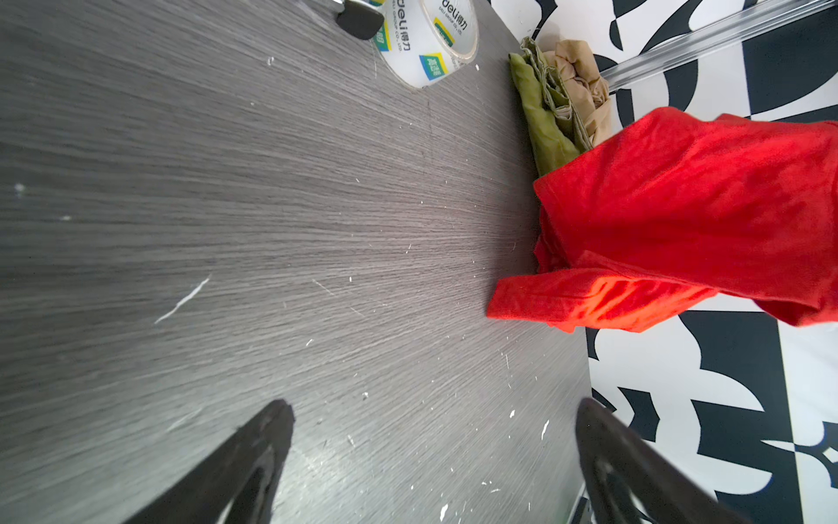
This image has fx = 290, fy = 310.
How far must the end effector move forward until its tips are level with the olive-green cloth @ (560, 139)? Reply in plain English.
Roughly 14.2 in ahead of the tips.
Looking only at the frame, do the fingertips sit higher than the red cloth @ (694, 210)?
No.
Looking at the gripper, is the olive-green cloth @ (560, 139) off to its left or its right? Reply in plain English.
My answer: right.
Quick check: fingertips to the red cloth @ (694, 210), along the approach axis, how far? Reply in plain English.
Close to 7.9 in.
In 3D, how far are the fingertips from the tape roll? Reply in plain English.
9.0 in away.
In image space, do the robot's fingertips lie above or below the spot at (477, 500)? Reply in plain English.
The robot's fingertips appear above the spot at (477, 500) in the camera image.
